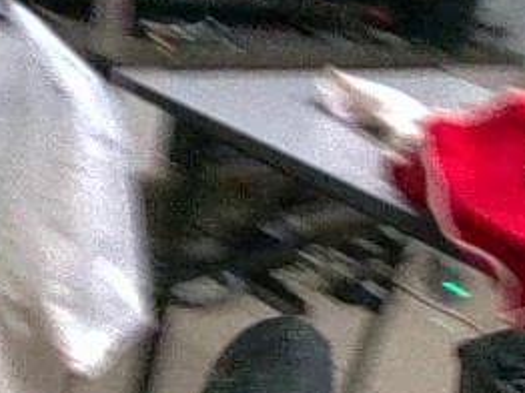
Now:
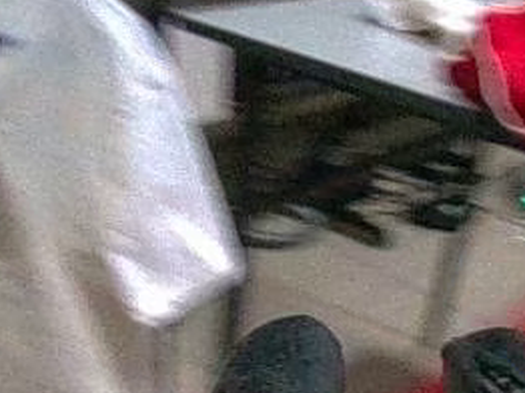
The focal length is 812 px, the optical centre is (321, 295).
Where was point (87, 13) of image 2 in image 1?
[43, 64]
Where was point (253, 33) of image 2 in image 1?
[204, 107]
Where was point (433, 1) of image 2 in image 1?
[382, 97]
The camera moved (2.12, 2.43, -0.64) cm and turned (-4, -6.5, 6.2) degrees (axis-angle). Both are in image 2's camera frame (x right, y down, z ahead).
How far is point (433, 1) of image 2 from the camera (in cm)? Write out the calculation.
Match in image 1: (382, 97)
Lens distortion: small
Without the rotation = (382, 97) rotated by (4, 6.5, -6.2) degrees = (452, 22)
Shift in y = 22 - 1 = 21 px
Pixels from centre = 22 - 295 = -273 px
Depth = (focal length * move down - pixels from centre * move ahead) / shift = (812 * 2.43 - (-273) * (-0.64)) / 21 = (1973.16 - 174.72) / 21 = 1798.44 / 21 = 85.6 cm
